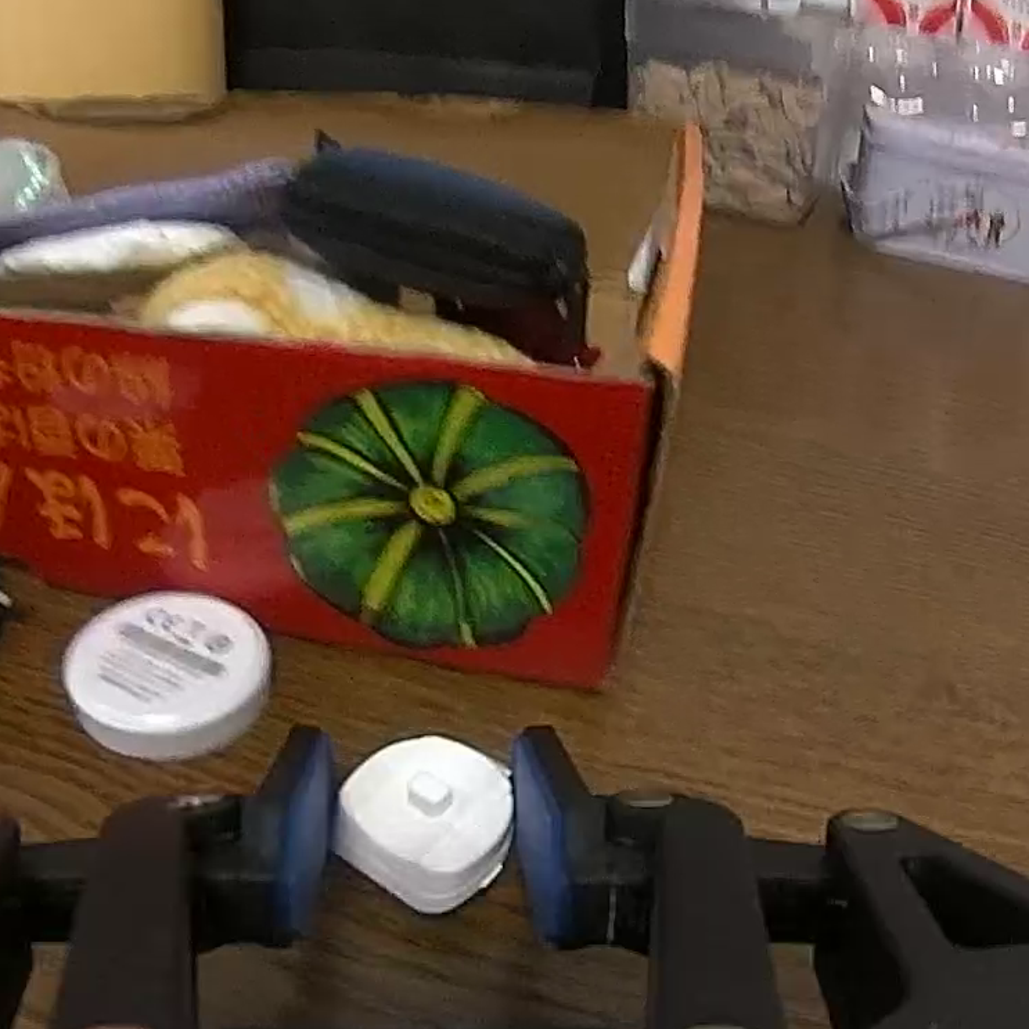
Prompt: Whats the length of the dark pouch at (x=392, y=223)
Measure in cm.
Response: Somewhere around 7.3 centimetres.

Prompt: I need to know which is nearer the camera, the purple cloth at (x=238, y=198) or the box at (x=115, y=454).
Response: Looks like the box.

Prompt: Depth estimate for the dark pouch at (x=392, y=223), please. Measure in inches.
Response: Around 8.6 inches.

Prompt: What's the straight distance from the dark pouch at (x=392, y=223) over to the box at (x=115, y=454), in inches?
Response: Around 3.1 inches.

